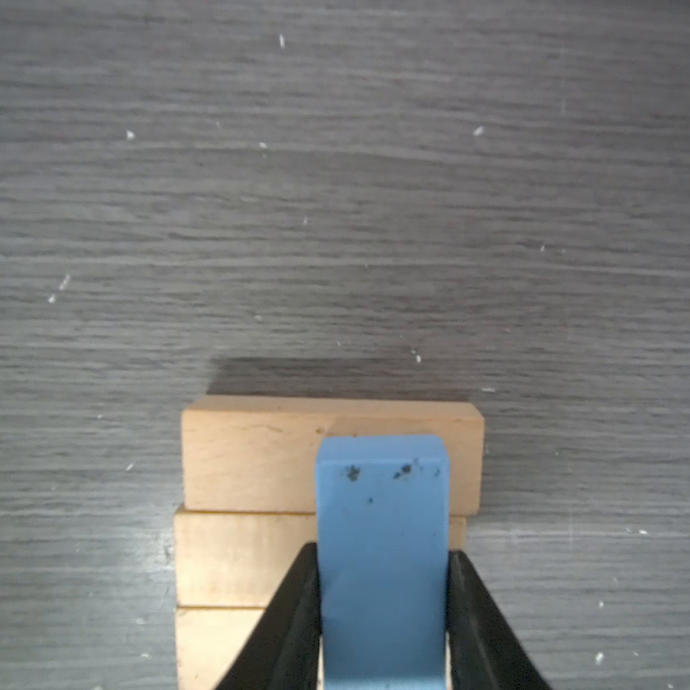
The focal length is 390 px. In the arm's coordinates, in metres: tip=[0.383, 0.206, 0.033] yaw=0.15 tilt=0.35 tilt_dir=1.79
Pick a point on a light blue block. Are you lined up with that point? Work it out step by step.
Light blue block: at (382, 478)
Spot straight below the gripper: (389, 566)
Offset right in the picture ≈ -0.002 m
Offset up in the picture ≈ 0.028 m
Picture right, in the arm's axes = (cos(yaw), sin(yaw)) = (cos(0.15), sin(0.15)) = (0.989, 0.149)
Picture up, in the arm's axes = (-sin(yaw), cos(yaw)) = (-0.149, 0.989)
Move = offset right × picture right + offset up × picture up = -0.002 × (0.989, 0.149) + 0.028 × (-0.149, 0.989) = (-0.006, 0.027) m
New position = tip + move = (0.383, 0.206) + (-0.006, 0.027) = (0.377, 0.233) m
Length of the move = √((-0.006)² + 0.027²) = 0.028 m
Lined up (within 0.02 m)? 0.028 ≥ 0.02, so no
